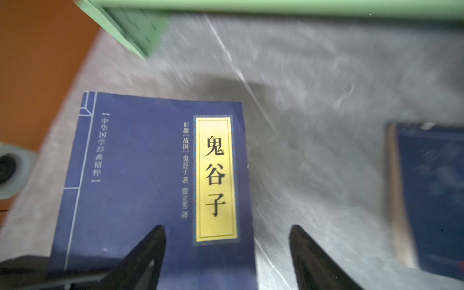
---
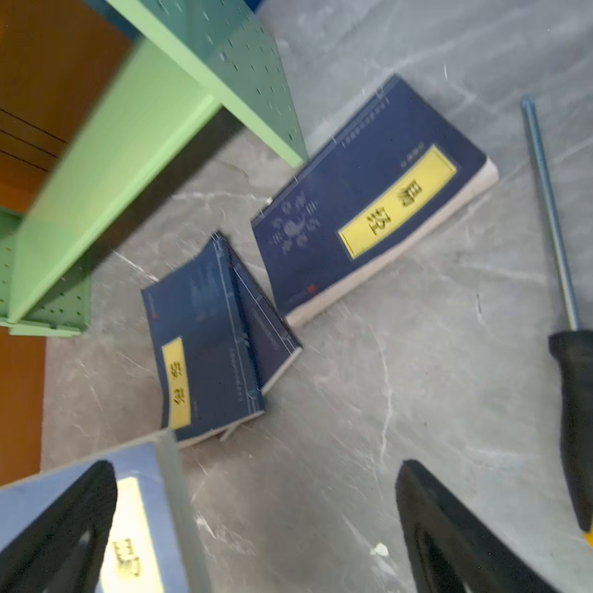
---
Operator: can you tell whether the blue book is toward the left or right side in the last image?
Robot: left
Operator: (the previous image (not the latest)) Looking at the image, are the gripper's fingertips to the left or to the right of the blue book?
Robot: right
